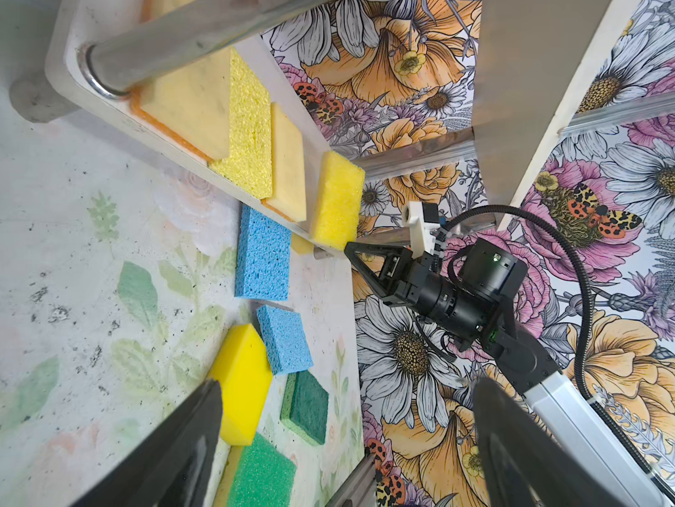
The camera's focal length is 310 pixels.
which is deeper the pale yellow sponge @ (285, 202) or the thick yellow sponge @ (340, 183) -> The thick yellow sponge.
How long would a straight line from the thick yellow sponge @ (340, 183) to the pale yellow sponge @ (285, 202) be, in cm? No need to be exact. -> Roughly 12 cm.
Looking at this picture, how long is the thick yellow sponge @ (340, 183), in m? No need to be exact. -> Roughly 0.12 m.
